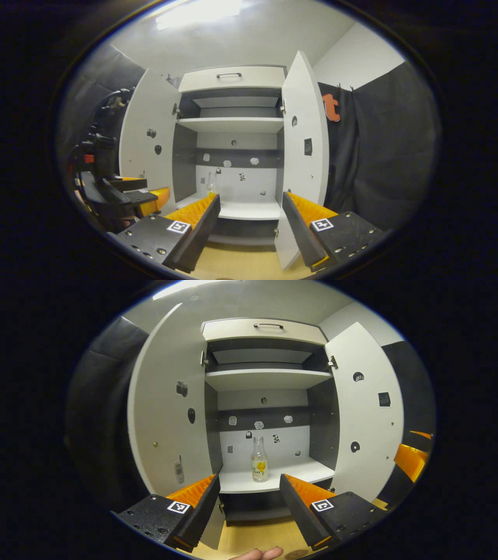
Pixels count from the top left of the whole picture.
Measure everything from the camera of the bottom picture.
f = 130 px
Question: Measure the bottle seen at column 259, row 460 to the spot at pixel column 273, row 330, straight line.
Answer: About 558 mm.

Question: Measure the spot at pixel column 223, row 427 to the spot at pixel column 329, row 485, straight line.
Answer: About 593 mm.

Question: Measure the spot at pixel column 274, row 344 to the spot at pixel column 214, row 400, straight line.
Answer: About 390 mm.

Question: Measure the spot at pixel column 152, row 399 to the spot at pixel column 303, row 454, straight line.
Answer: About 723 mm.

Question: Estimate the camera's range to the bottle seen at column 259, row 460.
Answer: It's roughly 425 mm from the lens.

